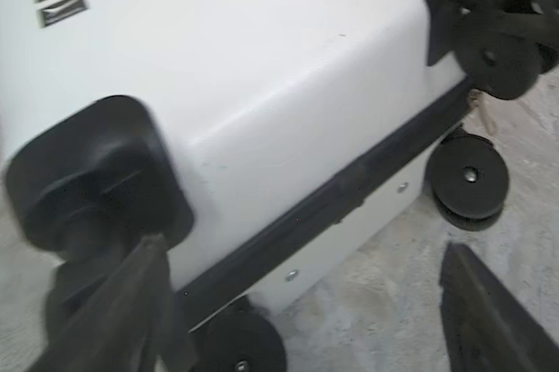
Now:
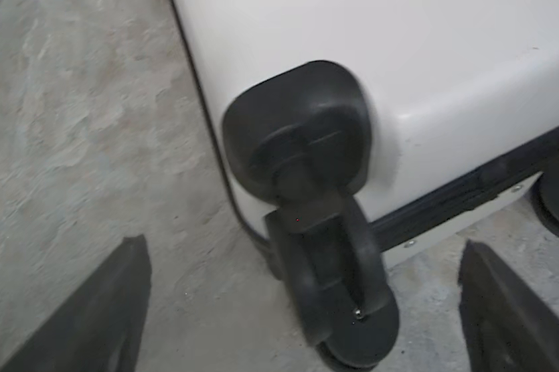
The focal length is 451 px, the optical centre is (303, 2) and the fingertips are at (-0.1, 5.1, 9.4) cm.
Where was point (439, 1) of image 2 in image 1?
[250, 7]
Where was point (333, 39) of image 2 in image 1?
[129, 71]
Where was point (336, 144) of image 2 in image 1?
[143, 186]
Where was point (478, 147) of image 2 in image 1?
[316, 153]
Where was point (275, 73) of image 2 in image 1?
[56, 122]
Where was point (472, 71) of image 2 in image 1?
[275, 74]
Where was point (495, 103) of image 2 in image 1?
[311, 102]
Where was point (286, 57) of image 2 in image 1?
[74, 102]
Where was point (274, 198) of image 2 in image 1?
[68, 265]
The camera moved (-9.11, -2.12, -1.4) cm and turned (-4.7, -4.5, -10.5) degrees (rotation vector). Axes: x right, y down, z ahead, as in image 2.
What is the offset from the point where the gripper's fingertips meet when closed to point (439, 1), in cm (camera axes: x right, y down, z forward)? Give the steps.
Same point in image 1: (250, 7)
Lens distortion: small
With the camera's turn undone = (250, 7) rotated by (4.7, 4.5, 10.5) degrees = (289, -36)
Disparity in x = 289 - 439 = -150 px
Pixels from centre = 289 - 303 = -14 px
Depth = (focal length * move right - pixels from centre * move ahead) / disparity = (451 * (-9.11) - (-14) * (-1.4)) / (-150) = (-4108.61 - 19.6) / (-150) = -4128.21 / (-150) = 27.5 cm
Right of the camera = (x - centre x) * depth / focal length = (439 - 303) * 27.5 / 451 = 8.3 cm
Down from the camera = (y - centre y) * depth / focal length = (1 - 2) * 27.5 / 451 = -0.1 cm
Offset = (right, down, depth) - fingertips = (8.3, -0.1, 27.5) - (-0.1, 5.1, 9.4) = (8.4, -5.2, 18.1) cm
Would closing now pinch that exact spot? no
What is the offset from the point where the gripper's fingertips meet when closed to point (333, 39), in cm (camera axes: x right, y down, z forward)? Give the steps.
Same point in image 1: (129, 71)
Lens distortion: small
With the camera's turn undone = (129, 71) rotated by (4.7, 4.5, 10.5) degrees = (163, 4)
Disparity in x = 163 - 333 = -170 px
Pixels from centre = 163 - 303 = -140 px
Depth = (focal length * move right - pixels from centre * move ahead) / disparity = (451 * (-9.11) - (-140) * (-1.4)) / (-170) = (-4108.61 - 196) / (-170) = -4304.61 / (-170) = 25.3 cm
Right of the camera ~ 1.7 cm
Down from the camera ~ 1.9 cm
Offset = (right, down, depth) - fingertips = (1.7, 1.9, 25.3) - (-0.1, 5.1, 9.4) = (1.8, -3.2, 15.9) cm
Would closing now pinch that exact spot? no
